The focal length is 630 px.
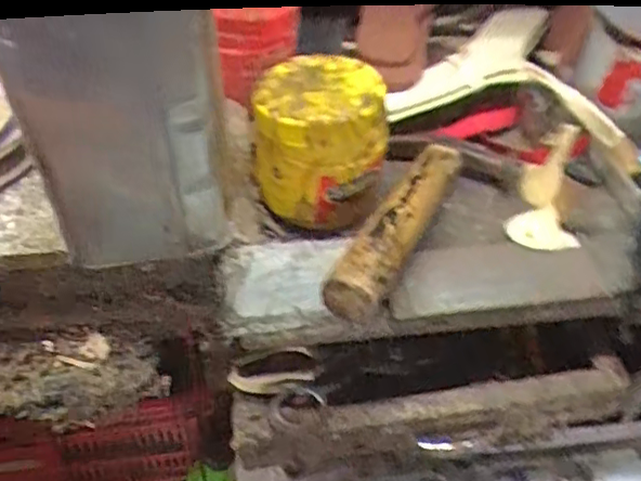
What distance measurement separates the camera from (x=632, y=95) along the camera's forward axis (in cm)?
53.1

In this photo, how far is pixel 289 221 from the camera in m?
0.482

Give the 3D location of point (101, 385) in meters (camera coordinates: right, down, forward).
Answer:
(-0.157, 0.104, 0.455)

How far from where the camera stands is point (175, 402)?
708 mm

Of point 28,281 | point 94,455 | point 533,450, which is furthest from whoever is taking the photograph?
point 94,455

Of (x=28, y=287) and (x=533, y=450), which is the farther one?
(x=533, y=450)

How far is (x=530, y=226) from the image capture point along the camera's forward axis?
49.0 centimetres

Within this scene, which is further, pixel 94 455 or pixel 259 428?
pixel 94 455

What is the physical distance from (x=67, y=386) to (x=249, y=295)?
0.151m

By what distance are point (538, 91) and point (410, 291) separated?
223mm

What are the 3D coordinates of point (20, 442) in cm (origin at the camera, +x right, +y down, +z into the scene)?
(-34.8, 23.4, 73.4)

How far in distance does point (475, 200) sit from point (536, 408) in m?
0.169

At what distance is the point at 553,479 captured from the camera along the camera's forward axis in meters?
0.524

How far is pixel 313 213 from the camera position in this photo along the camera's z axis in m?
0.472

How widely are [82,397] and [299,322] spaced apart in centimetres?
17.2

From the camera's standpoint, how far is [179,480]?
0.881 metres

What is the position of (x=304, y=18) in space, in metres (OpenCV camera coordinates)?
(-0.014, -0.193, 0.553)

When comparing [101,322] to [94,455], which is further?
[94,455]

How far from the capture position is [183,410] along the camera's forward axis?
0.731 meters

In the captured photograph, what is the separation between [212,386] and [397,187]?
0.257 meters

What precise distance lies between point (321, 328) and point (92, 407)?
18.3 cm

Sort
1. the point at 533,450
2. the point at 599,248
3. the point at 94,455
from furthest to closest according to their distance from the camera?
the point at 94,455 → the point at 533,450 → the point at 599,248

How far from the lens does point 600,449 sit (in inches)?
21.49
